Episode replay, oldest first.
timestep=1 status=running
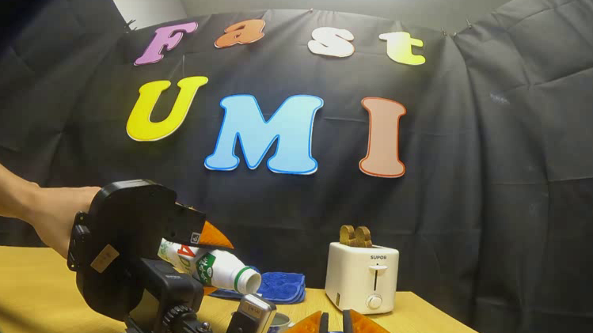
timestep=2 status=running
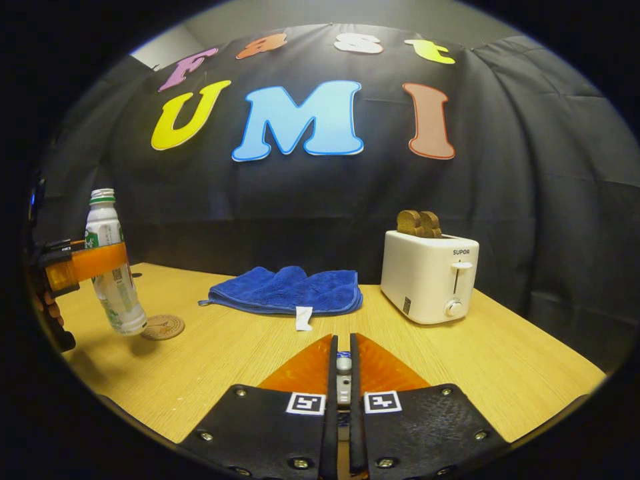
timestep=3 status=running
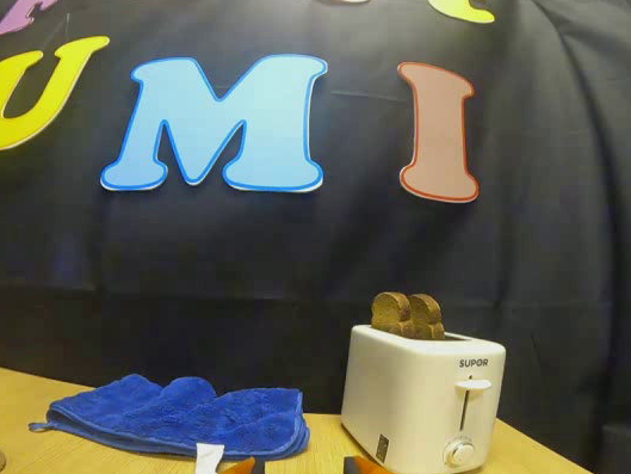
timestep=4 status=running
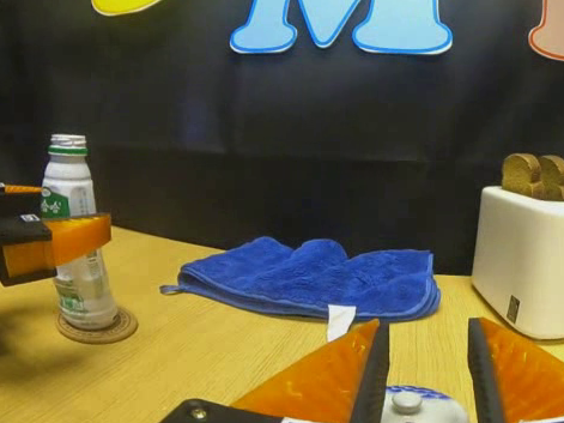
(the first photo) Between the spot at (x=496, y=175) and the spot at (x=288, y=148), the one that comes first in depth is the spot at (x=496, y=175).
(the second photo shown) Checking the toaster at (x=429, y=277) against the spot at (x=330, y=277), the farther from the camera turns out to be the spot at (x=330, y=277).
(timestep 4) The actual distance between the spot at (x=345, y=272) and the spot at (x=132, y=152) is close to 18.5 in.
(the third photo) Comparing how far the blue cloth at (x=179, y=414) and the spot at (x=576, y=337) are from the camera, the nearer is the blue cloth at (x=179, y=414).
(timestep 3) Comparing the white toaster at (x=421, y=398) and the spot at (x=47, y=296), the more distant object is the spot at (x=47, y=296).
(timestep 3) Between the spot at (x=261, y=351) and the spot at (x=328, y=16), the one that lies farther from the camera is the spot at (x=328, y=16).
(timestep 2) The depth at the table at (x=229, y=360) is 8.6 in.
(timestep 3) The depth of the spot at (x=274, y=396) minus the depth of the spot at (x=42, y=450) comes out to 7.7 in.
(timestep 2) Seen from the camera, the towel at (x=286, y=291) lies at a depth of 15.5 in.
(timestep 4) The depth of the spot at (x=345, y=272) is 18.5 in.
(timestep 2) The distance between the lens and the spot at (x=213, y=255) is 23.0 in.
